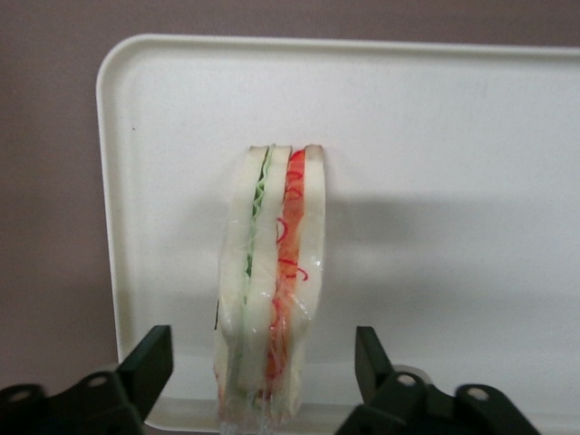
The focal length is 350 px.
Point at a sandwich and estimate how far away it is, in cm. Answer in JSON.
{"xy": [272, 281], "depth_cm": 16.0}
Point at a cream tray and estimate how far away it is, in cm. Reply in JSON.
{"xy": [436, 136], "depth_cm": 21.8}
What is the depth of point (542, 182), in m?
0.22
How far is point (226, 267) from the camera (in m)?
0.17
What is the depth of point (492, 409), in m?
0.09
